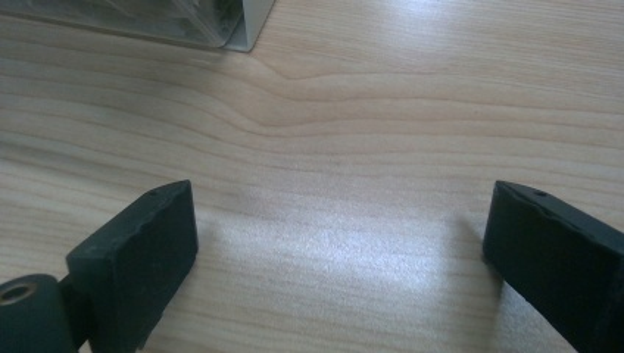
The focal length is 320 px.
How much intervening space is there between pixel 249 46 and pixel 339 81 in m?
0.04

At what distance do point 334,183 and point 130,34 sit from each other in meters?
0.12

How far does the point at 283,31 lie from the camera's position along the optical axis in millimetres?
144

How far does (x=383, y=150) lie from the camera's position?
0.12 metres

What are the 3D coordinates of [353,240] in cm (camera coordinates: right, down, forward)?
(1.3, 2.0, 10.1)

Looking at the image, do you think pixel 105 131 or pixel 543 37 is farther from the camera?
pixel 543 37

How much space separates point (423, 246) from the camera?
3.94 inches

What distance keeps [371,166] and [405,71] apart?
48 mm

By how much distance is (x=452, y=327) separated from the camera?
8.9cm

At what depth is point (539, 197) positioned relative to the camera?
7.3cm

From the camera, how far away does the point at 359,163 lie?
11.3 centimetres

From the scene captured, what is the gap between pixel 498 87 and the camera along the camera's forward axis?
5.05 inches

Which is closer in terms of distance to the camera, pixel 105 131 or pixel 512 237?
pixel 512 237

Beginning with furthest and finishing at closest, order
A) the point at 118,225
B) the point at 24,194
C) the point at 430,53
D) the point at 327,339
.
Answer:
the point at 430,53 → the point at 24,194 → the point at 327,339 → the point at 118,225

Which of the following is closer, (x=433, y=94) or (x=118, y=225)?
(x=118, y=225)

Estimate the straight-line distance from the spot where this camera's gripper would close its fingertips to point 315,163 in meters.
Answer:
0.01

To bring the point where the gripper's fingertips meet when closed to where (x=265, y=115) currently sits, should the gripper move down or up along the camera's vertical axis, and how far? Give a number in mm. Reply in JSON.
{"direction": "up", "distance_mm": 30}

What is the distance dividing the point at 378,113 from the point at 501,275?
0.07m

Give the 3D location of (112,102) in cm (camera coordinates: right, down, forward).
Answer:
(-7.9, -2.9, 12.6)

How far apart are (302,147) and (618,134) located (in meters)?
0.12

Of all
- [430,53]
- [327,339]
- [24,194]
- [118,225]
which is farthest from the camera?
[430,53]

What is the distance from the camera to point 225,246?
0.10m

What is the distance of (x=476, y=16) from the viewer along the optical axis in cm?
14.7

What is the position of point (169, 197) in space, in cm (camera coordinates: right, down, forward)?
(-3.3, 0.5, 7.4)

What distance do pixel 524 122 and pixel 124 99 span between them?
0.16 metres

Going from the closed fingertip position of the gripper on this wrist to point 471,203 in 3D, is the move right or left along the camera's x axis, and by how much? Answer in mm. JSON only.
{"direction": "right", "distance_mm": 45}

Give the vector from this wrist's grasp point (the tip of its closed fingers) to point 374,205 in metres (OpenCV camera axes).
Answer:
(0.012, 0.003, -0.006)
